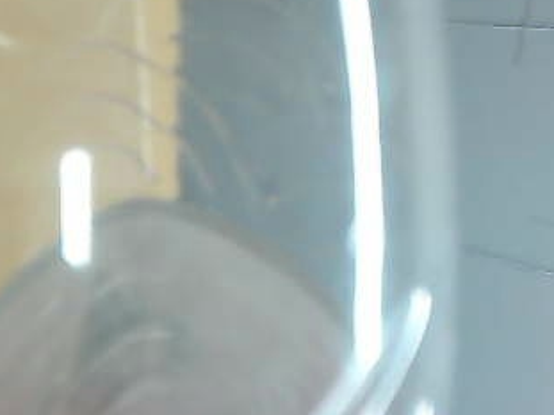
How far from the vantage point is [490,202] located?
165.0 cm

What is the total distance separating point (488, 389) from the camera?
175.0cm

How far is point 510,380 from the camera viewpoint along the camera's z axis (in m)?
1.739

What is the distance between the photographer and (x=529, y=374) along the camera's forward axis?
1730 millimetres

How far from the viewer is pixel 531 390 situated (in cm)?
173.8

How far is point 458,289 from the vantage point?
1.706 m
